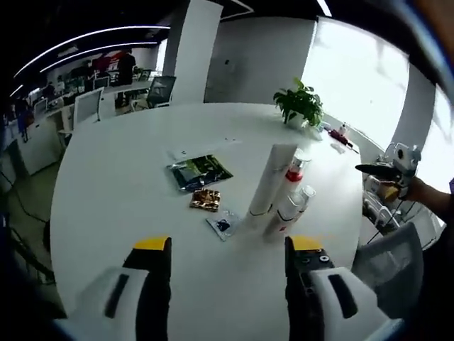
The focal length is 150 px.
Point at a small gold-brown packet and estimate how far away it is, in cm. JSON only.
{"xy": [204, 200], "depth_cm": 33.2}
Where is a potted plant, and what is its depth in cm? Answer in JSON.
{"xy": [299, 106], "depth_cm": 84.9}
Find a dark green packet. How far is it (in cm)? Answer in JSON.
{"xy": [198, 170], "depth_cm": 41.1}
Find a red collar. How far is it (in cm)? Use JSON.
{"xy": [292, 174], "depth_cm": 25.3}
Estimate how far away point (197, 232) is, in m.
0.269
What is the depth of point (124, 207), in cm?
26.8
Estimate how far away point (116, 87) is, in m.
1.733
